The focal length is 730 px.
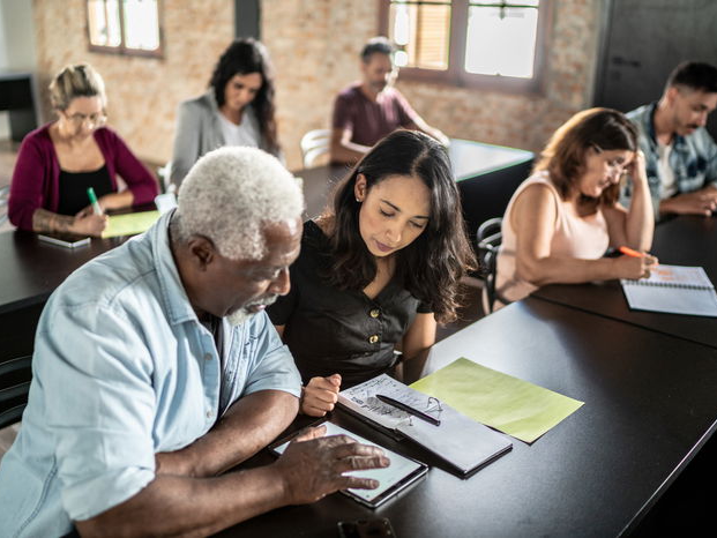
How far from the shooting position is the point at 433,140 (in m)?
1.98

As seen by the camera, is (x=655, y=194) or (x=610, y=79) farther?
(x=610, y=79)

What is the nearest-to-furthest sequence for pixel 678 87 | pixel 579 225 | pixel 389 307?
pixel 389 307, pixel 579 225, pixel 678 87

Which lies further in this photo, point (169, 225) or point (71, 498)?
point (169, 225)

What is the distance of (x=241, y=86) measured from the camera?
12.3ft

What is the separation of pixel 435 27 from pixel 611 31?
57.0 inches

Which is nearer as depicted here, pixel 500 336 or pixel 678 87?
pixel 500 336

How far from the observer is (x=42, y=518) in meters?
1.25

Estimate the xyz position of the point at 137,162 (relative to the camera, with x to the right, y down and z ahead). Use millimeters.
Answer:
(-1015, -492, 3360)

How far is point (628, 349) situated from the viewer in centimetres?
211

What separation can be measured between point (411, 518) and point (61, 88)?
7.86 feet

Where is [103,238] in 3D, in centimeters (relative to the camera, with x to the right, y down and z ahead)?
(-101, -12, 289)

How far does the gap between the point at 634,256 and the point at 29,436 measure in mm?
2104

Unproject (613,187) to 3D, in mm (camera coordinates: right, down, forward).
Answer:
(1014, -324, 2944)

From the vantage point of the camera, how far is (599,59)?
4.96 m

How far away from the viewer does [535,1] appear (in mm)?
5294

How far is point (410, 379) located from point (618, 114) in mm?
1457

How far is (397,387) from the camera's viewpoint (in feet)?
5.82

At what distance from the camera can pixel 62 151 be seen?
3134mm

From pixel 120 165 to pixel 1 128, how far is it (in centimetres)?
676

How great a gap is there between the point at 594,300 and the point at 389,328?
80 cm

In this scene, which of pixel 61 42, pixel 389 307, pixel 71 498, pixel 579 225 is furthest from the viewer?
pixel 61 42

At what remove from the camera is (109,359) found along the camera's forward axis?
46.2 inches
